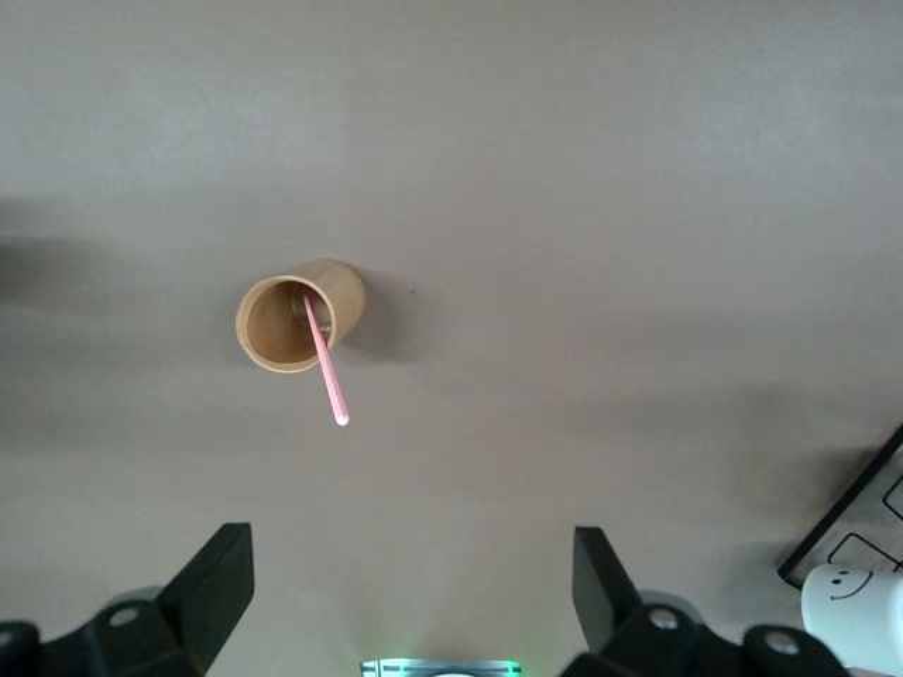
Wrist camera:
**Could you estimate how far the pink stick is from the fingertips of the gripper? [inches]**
approx. 10.2 inches

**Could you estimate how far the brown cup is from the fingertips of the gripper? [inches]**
approx. 14.6 inches

